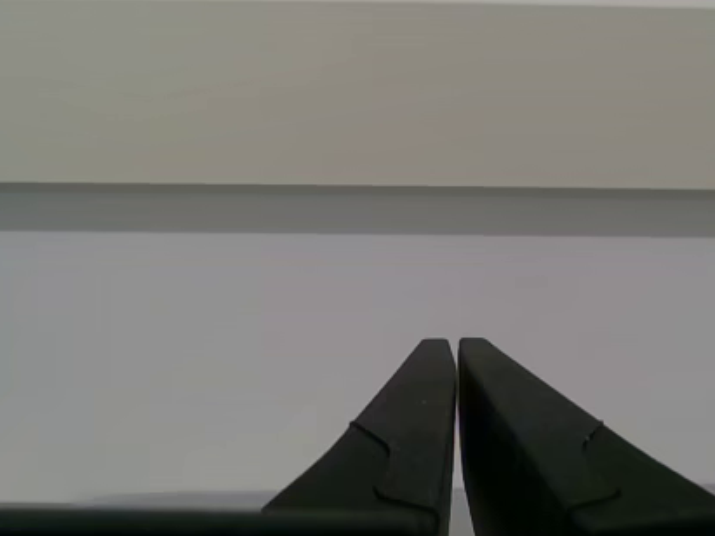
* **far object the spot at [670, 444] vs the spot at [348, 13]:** The spot at [670, 444].
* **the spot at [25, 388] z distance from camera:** 538 mm.
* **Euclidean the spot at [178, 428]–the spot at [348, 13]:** 351 mm.
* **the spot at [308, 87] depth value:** 403 mm.
